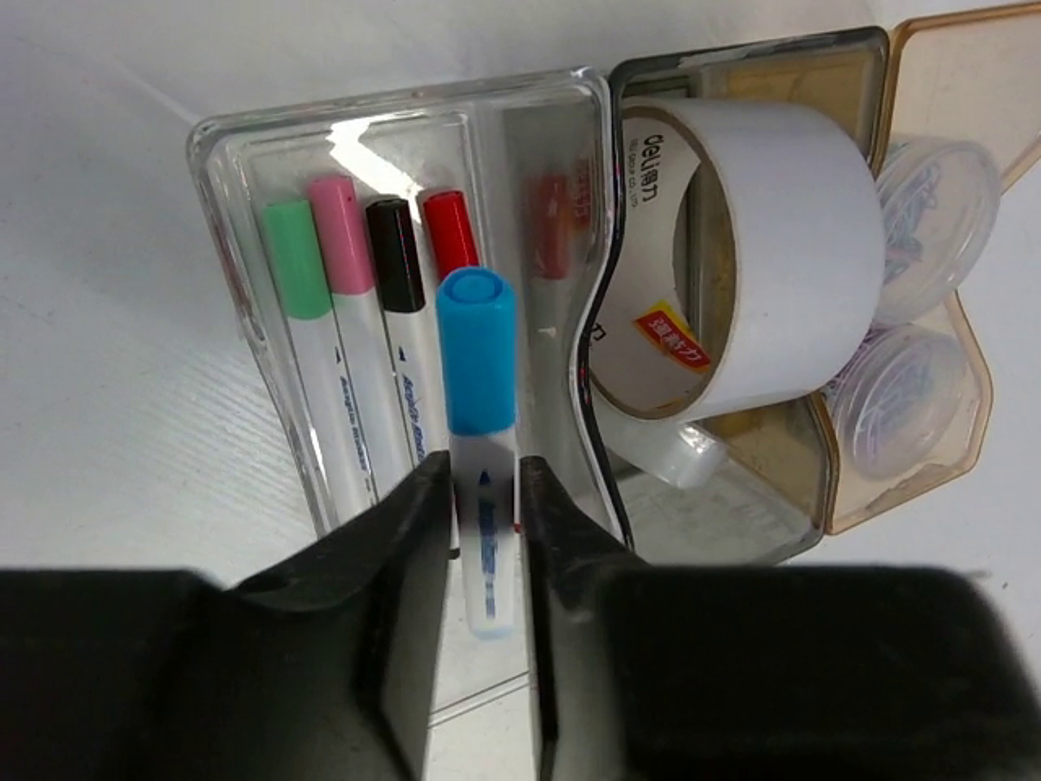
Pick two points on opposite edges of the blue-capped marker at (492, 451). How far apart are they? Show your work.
Physical span: about 1.3 cm
Edges: (452, 455), (516, 449)
Span in pixels = sqrt((516 - 452)^2 + (455 - 449)^2) = 64 px
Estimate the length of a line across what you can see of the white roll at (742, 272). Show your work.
Physical span: about 7.4 cm
Edges: (724, 413), (765, 103)
Span in pixels = sqrt((765 - 724)^2 + (413 - 103)^2) = 313 px
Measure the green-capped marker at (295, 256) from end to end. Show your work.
Physical span: about 3.1 cm
Edges: (283, 204), (310, 320)
Span in pixels = sqrt((310 - 283)^2 + (320 - 204)^2) = 119 px
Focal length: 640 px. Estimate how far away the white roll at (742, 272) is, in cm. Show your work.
Depth = focal length * physical span / span in pixels = 640 * 7.4 / 313 = 15.1 cm
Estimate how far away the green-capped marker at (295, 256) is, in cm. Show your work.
Depth = focal length * physical span / span in pixels = 640 * 3.1 / 119 = 16.7 cm
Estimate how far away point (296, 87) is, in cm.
16.1
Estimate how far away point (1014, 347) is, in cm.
34.8
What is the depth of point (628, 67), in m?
0.128
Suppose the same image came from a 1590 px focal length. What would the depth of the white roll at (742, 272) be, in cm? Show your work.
Depth = focal length * physical span / span in pixels = 1590 * 7.4 / 313 = 37.6 cm
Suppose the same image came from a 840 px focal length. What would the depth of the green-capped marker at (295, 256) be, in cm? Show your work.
Depth = focal length * physical span / span in pixels = 840 * 3.1 / 119 = 21.9 cm
